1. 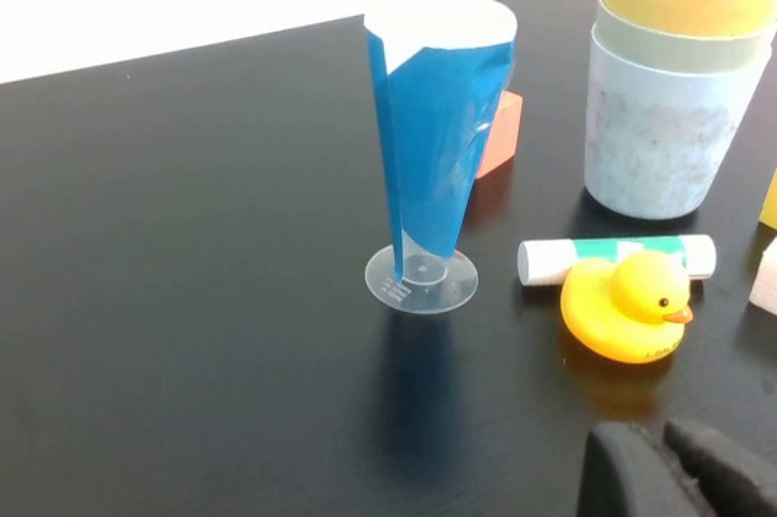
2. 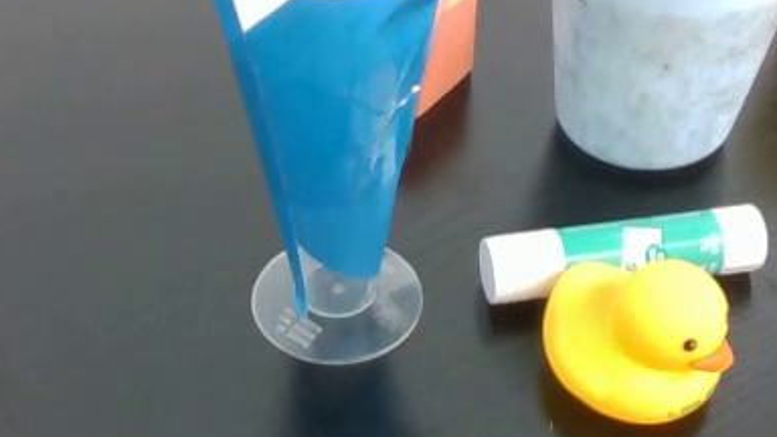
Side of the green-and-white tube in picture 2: right.
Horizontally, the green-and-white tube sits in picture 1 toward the right.
